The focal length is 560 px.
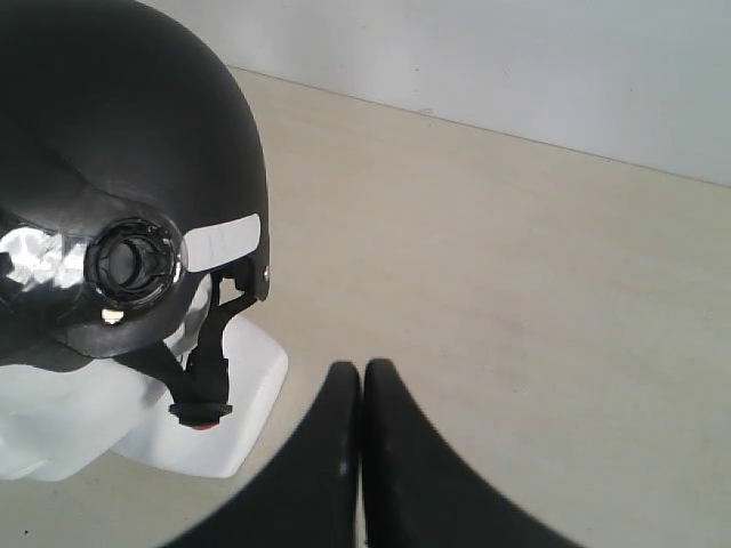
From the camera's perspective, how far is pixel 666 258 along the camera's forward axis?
586 millimetres

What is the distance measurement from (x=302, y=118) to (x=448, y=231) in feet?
0.82

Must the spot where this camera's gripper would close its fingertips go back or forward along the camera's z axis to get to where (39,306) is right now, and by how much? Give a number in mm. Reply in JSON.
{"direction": "forward", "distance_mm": 87}

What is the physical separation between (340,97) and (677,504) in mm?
570

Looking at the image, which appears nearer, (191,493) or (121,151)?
(121,151)

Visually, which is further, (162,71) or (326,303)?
(326,303)

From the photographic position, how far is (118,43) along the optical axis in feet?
0.80

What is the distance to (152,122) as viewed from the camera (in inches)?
9.49

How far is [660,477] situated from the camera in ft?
1.57

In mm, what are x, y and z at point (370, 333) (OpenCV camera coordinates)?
(7, 83, 561)

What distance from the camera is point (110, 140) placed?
22.6 centimetres

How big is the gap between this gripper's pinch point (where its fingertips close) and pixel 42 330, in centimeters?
15.0

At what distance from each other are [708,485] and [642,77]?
1.229 feet

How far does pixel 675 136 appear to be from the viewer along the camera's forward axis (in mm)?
596

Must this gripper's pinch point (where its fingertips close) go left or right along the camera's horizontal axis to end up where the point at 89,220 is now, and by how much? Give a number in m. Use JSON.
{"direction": "left", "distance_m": 0.104}

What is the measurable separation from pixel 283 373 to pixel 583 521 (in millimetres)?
280

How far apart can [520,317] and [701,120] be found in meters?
0.27

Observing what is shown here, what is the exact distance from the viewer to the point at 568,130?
2.110 feet

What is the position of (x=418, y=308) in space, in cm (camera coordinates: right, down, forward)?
(5.6, 5.9, 57.2)

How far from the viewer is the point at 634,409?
508 mm

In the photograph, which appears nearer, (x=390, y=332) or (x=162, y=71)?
(x=162, y=71)

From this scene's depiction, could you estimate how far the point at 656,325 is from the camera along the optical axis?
0.55 metres

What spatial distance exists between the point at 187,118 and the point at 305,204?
39.4 centimetres

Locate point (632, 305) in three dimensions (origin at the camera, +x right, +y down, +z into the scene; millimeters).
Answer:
(266, 54, 562)

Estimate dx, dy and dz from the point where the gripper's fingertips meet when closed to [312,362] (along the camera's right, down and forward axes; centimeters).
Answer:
(-5.0, 7.7, 42.8)
